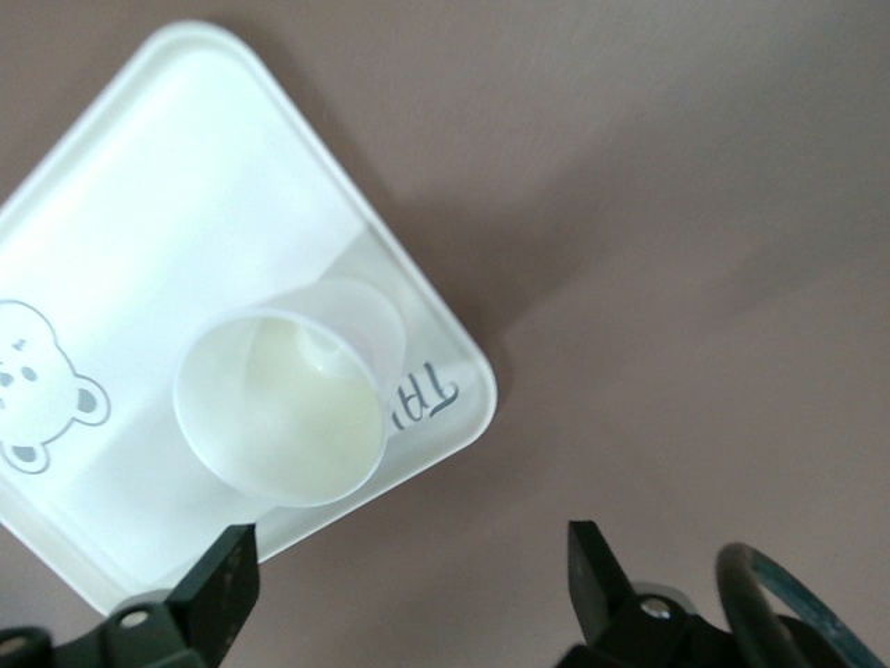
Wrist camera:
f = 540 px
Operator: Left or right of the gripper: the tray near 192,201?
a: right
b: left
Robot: b
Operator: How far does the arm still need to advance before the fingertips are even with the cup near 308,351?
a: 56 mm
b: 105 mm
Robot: b
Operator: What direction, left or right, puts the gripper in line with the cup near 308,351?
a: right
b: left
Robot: b
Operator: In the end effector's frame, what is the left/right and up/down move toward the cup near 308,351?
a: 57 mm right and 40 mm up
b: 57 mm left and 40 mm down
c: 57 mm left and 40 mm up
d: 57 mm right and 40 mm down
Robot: c
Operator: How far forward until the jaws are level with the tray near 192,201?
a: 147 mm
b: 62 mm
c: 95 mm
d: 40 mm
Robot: c
